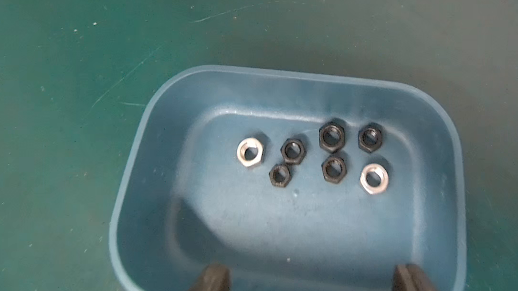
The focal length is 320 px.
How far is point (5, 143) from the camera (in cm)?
32.4
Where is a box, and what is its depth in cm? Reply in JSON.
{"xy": [144, 198], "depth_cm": 25.7}
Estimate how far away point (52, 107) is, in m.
0.336
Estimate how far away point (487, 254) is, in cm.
27.2
